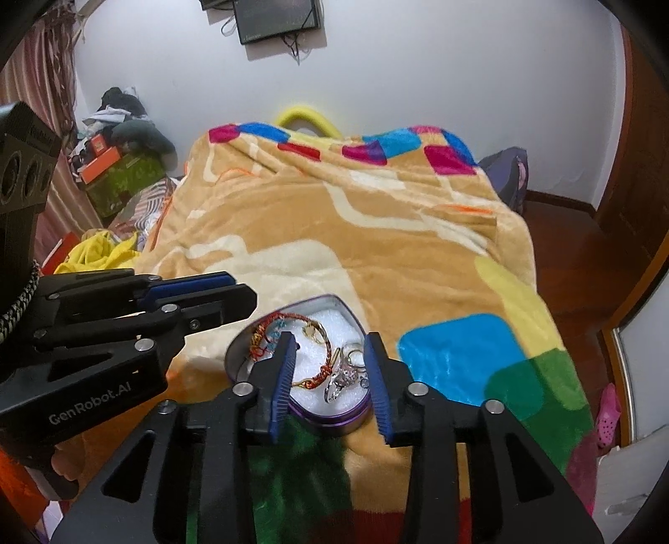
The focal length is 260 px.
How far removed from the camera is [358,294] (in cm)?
22.9

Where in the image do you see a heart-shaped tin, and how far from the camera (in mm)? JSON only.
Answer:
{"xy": [334, 421], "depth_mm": 128}

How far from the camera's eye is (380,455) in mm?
129

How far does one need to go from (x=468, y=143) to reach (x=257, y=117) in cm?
117.9

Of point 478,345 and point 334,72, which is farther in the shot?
point 334,72

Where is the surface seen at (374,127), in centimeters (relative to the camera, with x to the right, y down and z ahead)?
(25.3, -78.2, 117.7)

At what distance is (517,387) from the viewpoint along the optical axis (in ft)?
0.468

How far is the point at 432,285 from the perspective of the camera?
22.1 cm

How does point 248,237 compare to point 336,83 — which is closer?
point 248,237

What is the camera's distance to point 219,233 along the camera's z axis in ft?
1.016

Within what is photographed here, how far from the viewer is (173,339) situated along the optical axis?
81 mm

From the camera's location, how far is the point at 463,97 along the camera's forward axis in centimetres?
93.4

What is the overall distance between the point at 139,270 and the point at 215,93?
4.324 ft

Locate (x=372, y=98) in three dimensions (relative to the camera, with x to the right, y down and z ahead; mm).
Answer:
(234, -892, 1057)

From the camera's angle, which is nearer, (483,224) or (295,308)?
(295,308)

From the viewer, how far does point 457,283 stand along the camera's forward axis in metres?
0.218

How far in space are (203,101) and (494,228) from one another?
157.4cm

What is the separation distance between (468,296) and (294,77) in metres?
1.344

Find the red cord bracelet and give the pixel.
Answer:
[320, 375]
